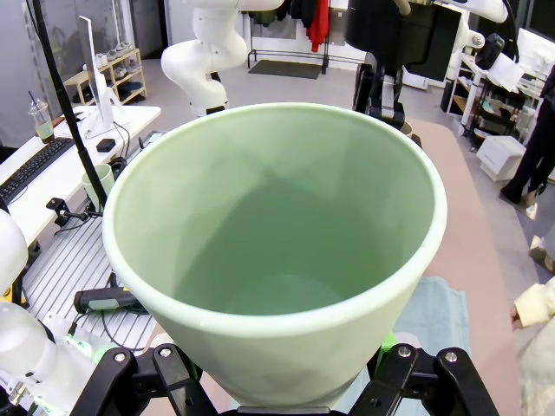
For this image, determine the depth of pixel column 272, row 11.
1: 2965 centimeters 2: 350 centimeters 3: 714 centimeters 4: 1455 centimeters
2
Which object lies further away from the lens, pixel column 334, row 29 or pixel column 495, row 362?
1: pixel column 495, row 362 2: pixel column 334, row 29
2
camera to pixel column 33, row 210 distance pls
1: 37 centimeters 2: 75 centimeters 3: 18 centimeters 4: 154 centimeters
2
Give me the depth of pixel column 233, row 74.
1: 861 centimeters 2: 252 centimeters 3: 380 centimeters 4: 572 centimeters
3
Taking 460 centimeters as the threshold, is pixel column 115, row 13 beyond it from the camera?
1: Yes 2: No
2
